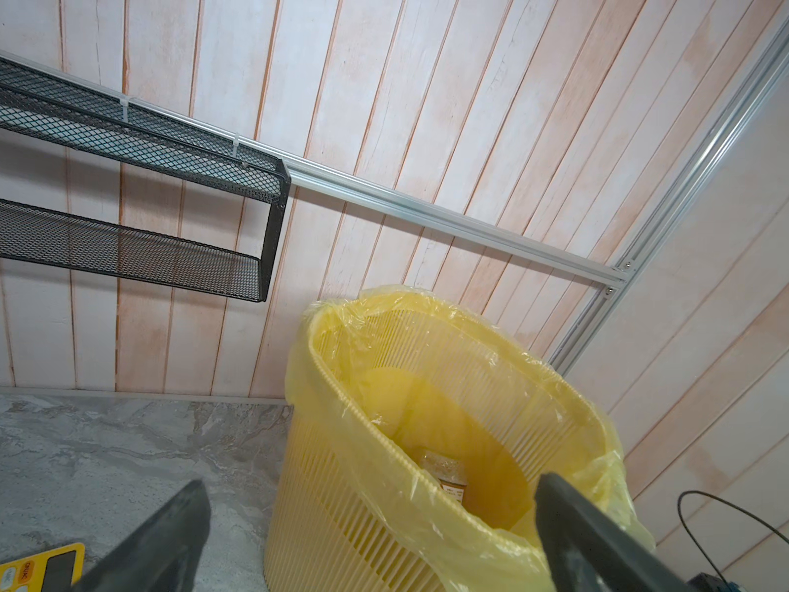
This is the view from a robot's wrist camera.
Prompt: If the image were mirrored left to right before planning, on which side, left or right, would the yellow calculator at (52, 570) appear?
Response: Right.

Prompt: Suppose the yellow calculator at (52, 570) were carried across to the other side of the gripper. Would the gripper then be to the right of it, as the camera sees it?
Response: No.

